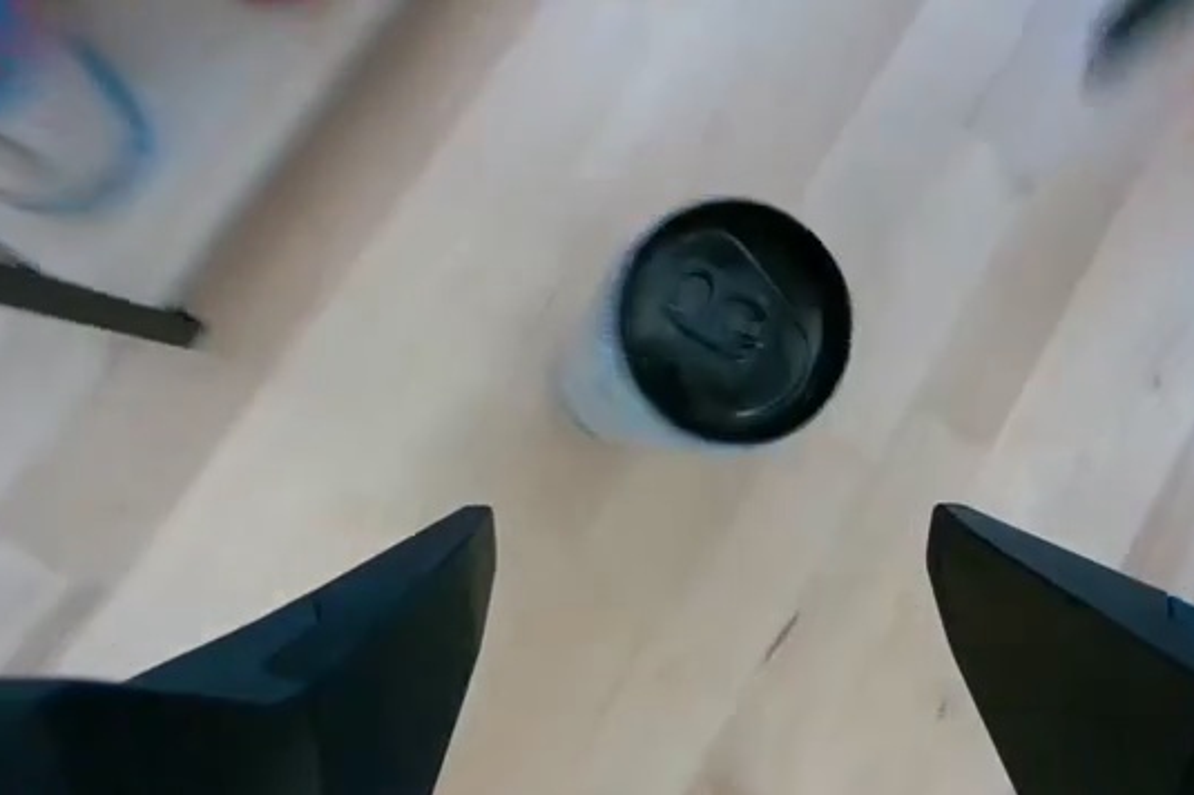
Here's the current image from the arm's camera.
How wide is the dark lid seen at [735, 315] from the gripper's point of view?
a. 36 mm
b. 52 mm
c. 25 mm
b

